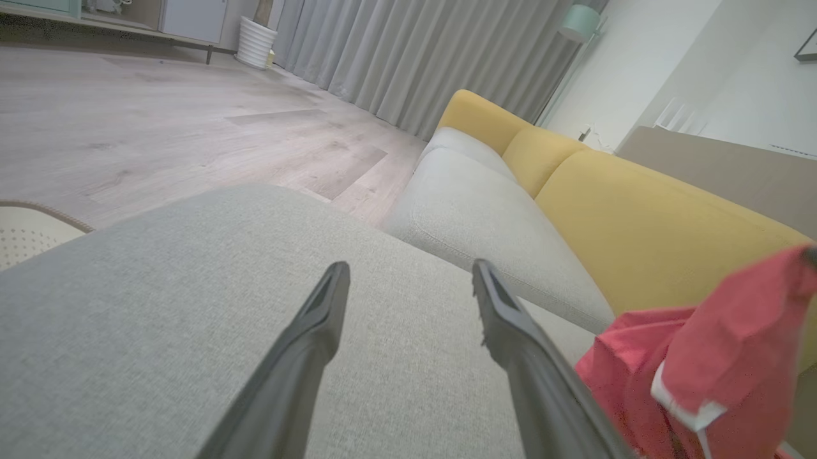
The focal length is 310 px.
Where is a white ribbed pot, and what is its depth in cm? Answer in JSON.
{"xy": [256, 37], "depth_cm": 274.3}
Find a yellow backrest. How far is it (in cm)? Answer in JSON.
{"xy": [659, 236], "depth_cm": 75.1}
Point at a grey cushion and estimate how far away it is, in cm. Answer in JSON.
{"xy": [149, 310], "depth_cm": 21.1}
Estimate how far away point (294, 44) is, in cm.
341.8
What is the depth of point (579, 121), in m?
2.304
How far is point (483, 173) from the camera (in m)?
1.287
